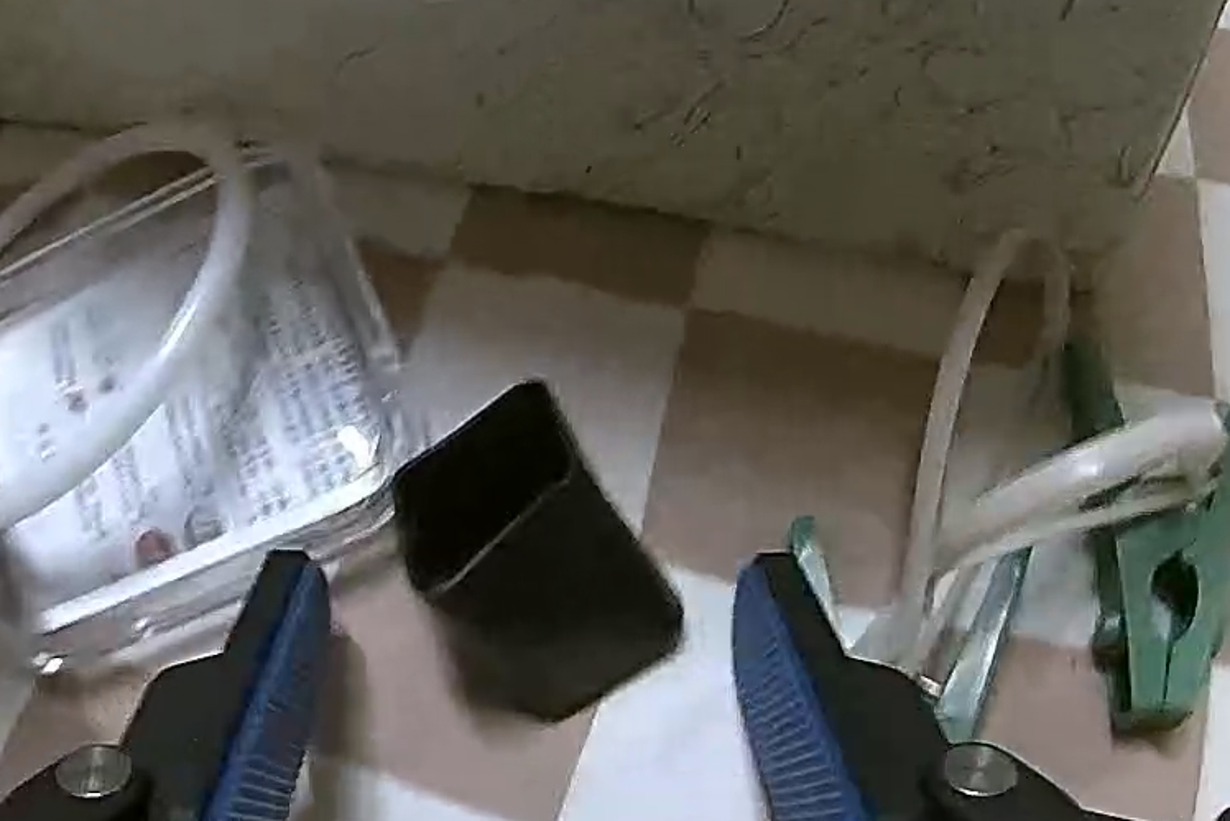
Prompt: What width must the gripper clear to close on the small black rectangular cap in m? Just the number.
Response: 0.023

Prompt: I want to know how far the small black rectangular cap at (536, 570) is from the green clothespin at (1186, 553). (in m) Just the number.
Response: 0.079

